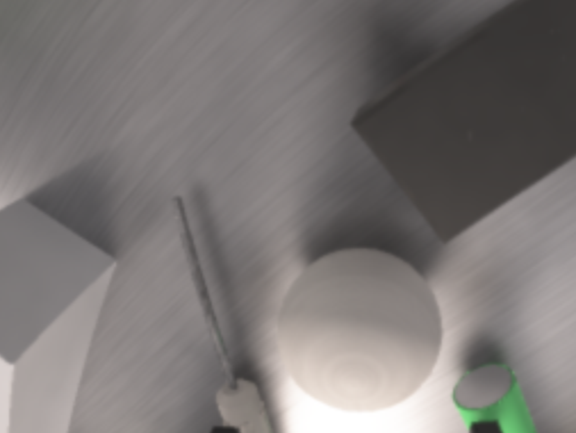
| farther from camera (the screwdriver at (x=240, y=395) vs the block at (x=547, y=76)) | the screwdriver |
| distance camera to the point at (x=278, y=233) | 14 cm |
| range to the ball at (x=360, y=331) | 10 cm |
